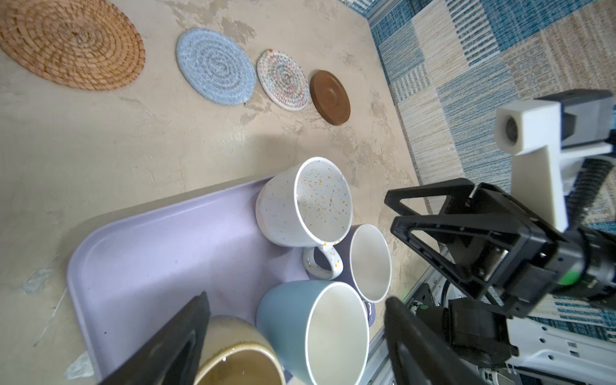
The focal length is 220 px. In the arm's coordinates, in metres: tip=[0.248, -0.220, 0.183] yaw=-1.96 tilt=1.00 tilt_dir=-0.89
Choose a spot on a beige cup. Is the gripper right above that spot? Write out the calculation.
Beige cup: pixel (229, 337)
Where the gripper would land: (193, 291)
Offset right in the image ≈ 0.008 m
Offset up in the image ≈ -0.026 m
Image right, in the arm's axes = (cos(yaw), sin(yaw)) = (cos(-1.96), sin(-1.96)) = (-0.379, -0.925)
Image up, in the arm's axes = (-sin(yaw), cos(yaw)) = (0.925, -0.379)
Move = offset right × image right + offset up × image up = 0.008 × (-0.379, -0.925) + (-0.026) × (0.925, -0.379) = (-0.027, 0.002) m
New position = tip + move = (0.248, -0.220) + (-0.027, 0.002) = (0.221, -0.218) m
Length of the move = √((-0.027)² + 0.002²) = 0.027 m
Lined up (within 0.02 m)? 0.027 ≥ 0.02, so no
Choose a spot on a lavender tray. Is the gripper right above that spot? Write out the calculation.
Lavender tray: pixel (193, 246)
Where the gripper would land: (193, 291)
Offset right in the image ≈ -0.007 m
Offset up in the image ≈ 0.040 m
Image right, in the arm's axes = (cos(yaw), sin(yaw)) = (cos(-1.96), sin(-1.96)) = (-0.379, -0.925)
Image up, in the arm's axes = (-sin(yaw), cos(yaw)) = (0.925, -0.379)
Move = offset right × image right + offset up × image up = -0.007 × (-0.379, -0.925) + 0.040 × (0.925, -0.379) = (0.040, -0.009) m
New position = tip + move = (0.248, -0.220) + (0.040, -0.009) = (0.288, -0.229) m
Length of the move = √(0.040² + (-0.009)²) = 0.041 m
Lined up (within 0.02 m)? 0.041 ≥ 0.02, so no
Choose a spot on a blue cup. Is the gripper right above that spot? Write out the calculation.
Blue cup: pixel (311, 314)
Where the gripper would land: (193, 291)
Offset right in the image ≈ 0.064 m
Offset up in the image ≈ -0.015 m
Image right, in the arm's axes = (cos(yaw), sin(yaw)) = (cos(-1.96), sin(-1.96)) = (-0.379, -0.925)
Image up, in the arm's axes = (-sin(yaw), cos(yaw)) = (0.925, -0.379)
Move = offset right × image right + offset up × image up = 0.064 × (-0.379, -0.925) + (-0.015) × (0.925, -0.379) = (-0.038, -0.054) m
New position = tip + move = (0.248, -0.220) + (-0.038, -0.054) = (0.210, -0.274) m
Length of the move = √((-0.038)² + (-0.054)²) = 0.066 m
Lined up (within 0.02 m)? 0.066 ≥ 0.02, so no
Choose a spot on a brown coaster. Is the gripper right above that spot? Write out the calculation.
Brown coaster: pixel (328, 92)
Where the gripper would land: (193, 291)
Offset right in the image ≈ 0.202 m
Offset up in the image ≈ 0.339 m
Image right, in the arm's axes = (cos(yaw), sin(yaw)) = (cos(-1.96), sin(-1.96)) = (-0.379, -0.925)
Image up, in the arm's axes = (-sin(yaw), cos(yaw)) = (0.925, -0.379)
Move = offset right × image right + offset up × image up = 0.202 × (-0.379, -0.925) + 0.339 × (0.925, -0.379) = (0.237, -0.315) m
New position = tip + move = (0.248, -0.220) + (0.237, -0.315) = (0.485, -0.535) m
Length of the move = √(0.237² + (-0.315)²) = 0.394 m
Lined up (within 0.02 m)? 0.394 ≥ 0.02, so no
